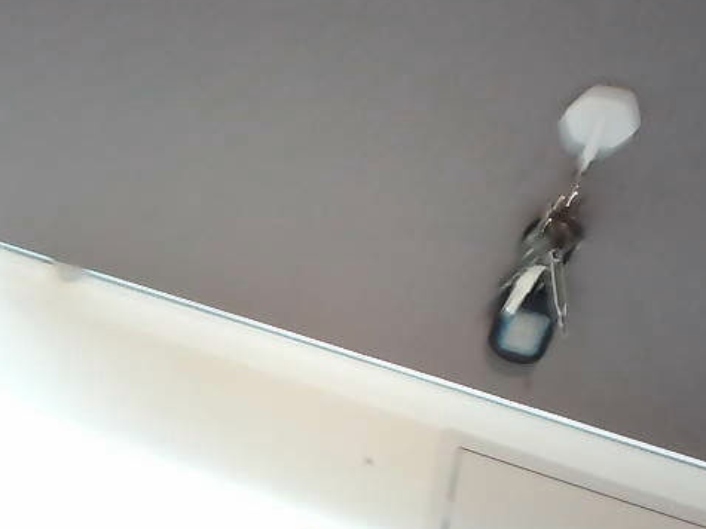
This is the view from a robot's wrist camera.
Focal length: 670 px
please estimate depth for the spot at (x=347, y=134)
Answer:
344 millimeters
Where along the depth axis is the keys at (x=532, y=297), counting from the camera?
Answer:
382 millimeters
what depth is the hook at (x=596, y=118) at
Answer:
304 millimeters
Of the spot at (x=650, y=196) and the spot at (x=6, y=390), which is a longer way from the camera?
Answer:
the spot at (x=6, y=390)
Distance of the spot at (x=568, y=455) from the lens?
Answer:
482 millimeters
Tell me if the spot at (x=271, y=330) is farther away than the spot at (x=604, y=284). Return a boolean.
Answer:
true
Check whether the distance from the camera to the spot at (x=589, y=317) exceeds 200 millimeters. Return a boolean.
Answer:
true
